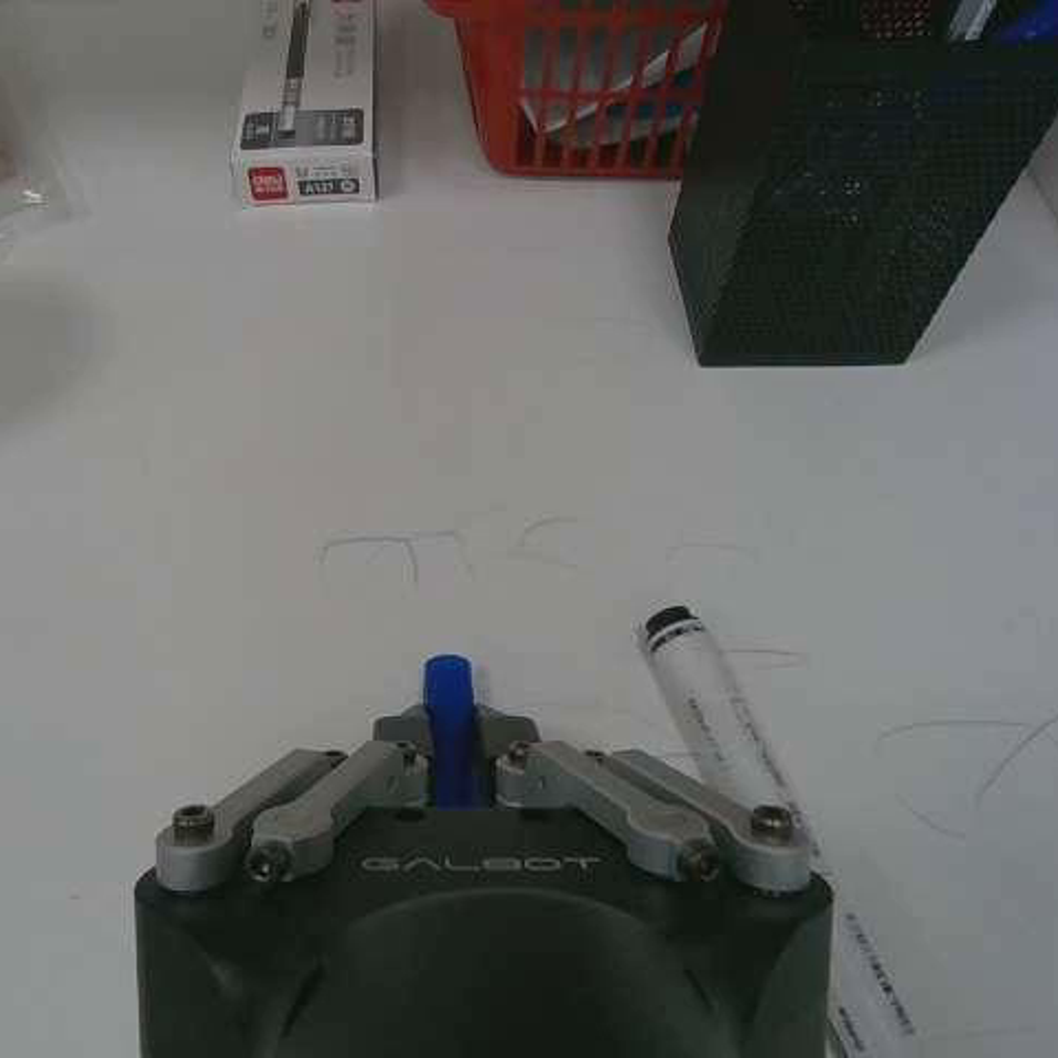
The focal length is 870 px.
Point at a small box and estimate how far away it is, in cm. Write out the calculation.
Pixel: (303, 144)
Edges: (243, 102), (373, 102)
Apparent span = 373 - 243 = 130 px
True span ≈ 5.5 cm
Distance = focal length × true span / apparent span = 870 × 5.5 / 130 = 36.8 cm
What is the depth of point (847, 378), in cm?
29.5
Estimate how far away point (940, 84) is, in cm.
21.6
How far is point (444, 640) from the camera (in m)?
0.25
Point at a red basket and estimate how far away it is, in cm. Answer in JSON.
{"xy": [583, 87], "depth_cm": 32.0}
